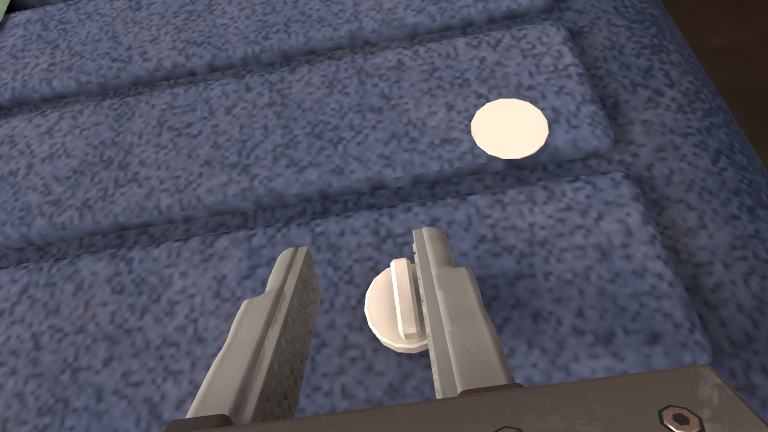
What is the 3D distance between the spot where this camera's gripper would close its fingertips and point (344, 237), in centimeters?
6.3

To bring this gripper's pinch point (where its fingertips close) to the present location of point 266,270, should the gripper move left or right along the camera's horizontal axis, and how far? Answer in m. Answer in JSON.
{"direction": "left", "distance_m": 0.050}

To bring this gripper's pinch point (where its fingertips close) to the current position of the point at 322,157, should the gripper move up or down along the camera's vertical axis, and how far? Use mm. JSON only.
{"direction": "up", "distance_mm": 48}

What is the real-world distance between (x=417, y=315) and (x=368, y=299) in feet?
0.087

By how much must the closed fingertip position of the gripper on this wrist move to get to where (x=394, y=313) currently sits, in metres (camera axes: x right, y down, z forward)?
(0.011, 0.024, 0.028)

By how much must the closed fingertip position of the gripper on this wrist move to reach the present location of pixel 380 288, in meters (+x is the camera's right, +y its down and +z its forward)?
(0.005, 0.015, 0.033)

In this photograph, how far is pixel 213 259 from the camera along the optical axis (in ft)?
0.710

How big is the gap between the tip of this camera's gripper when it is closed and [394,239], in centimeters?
6.0

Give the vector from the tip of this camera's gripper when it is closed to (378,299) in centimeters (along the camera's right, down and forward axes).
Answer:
(0.4, 1.9, 3.1)

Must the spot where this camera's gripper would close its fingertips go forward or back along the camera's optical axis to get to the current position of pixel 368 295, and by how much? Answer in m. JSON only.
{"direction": "forward", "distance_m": 0.033}

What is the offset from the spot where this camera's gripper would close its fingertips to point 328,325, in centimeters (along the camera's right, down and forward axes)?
(-1.8, 3.3, 4.3)

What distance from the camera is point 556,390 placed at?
0.061 m

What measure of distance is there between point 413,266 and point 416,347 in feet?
0.110

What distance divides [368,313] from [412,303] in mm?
24

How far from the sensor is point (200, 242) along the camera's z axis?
222 mm

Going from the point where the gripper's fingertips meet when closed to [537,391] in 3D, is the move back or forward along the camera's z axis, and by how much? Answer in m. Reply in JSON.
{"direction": "back", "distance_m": 0.091}

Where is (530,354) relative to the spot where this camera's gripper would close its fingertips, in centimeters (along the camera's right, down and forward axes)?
(6.7, 4.1, 2.8)

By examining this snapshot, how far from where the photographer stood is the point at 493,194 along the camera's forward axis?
215 mm

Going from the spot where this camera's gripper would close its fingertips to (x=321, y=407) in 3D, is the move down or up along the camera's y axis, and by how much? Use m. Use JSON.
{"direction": "down", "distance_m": 0.063}

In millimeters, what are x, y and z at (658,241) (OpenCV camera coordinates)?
(123, 11, 196)
